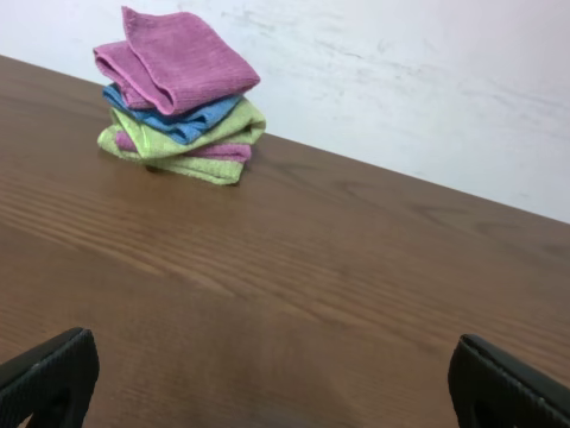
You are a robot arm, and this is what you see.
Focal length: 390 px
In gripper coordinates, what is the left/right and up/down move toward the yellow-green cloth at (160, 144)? 11.8 centimeters left / 4.1 centimeters down
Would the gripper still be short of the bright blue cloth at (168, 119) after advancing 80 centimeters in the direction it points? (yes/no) No
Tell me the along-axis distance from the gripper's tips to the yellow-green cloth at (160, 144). 33.0 centimeters
